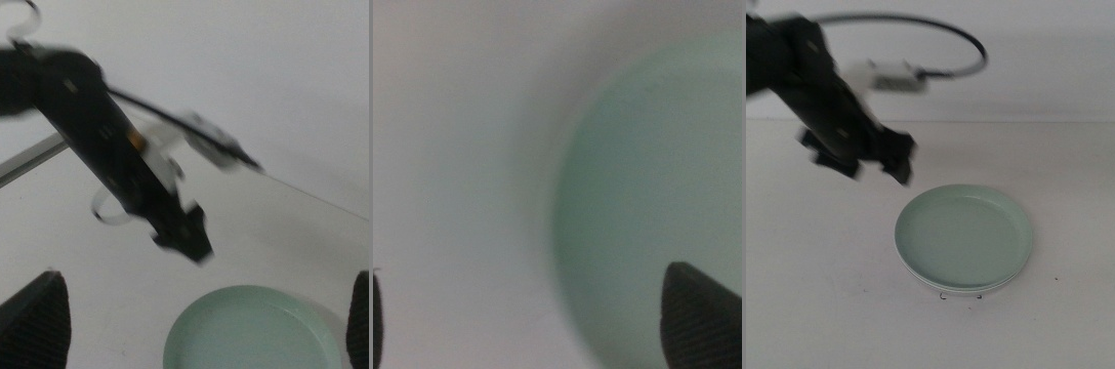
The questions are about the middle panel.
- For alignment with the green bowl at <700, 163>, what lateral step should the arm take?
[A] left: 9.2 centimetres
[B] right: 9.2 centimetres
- B
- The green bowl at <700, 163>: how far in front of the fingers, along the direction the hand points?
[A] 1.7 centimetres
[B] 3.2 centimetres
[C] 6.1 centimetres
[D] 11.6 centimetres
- D
